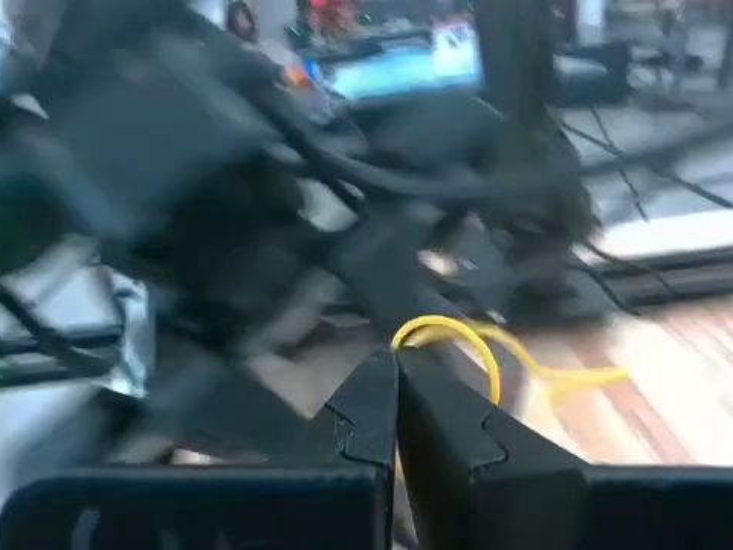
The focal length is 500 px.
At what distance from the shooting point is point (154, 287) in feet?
0.47

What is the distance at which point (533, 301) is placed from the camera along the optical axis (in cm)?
47.6

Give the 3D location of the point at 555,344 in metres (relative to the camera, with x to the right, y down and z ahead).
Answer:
(0.169, 0.063, 0.455)

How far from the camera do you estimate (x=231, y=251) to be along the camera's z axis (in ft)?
0.50

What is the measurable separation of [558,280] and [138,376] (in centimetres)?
41.0

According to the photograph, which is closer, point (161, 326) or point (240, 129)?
point (240, 129)

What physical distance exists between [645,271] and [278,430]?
0.49 meters

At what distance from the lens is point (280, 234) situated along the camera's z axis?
0.16 m

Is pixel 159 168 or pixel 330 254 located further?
pixel 330 254

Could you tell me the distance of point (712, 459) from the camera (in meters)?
0.34

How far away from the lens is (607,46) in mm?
3505

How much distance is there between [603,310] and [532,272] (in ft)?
0.29

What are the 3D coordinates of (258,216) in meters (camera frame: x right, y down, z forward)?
(-0.034, -0.018, 0.154)

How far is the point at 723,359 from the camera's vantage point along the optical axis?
41.5 centimetres

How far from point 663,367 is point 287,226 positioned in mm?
382

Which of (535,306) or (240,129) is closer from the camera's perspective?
(240,129)

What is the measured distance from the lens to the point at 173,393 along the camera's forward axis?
0.14 meters

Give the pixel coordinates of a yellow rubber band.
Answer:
(448, 339)
